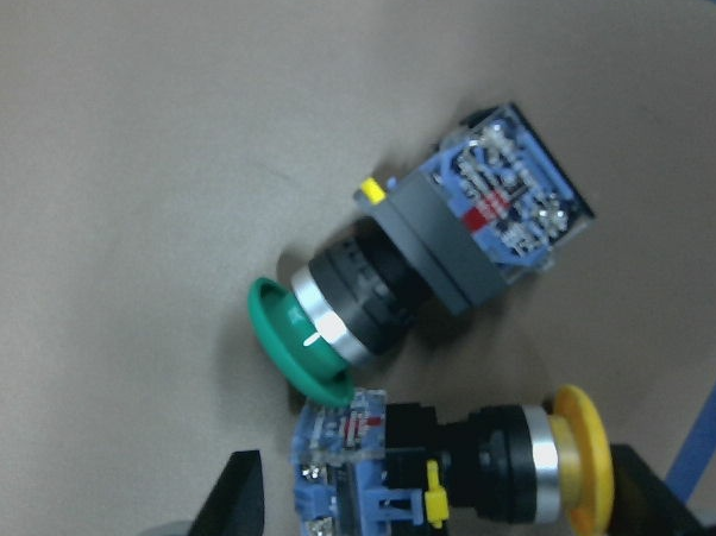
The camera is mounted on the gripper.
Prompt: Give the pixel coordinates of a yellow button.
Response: [464, 474]

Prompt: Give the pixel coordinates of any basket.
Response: Not in this picture.

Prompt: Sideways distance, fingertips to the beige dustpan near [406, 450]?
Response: No beige dustpan visible.

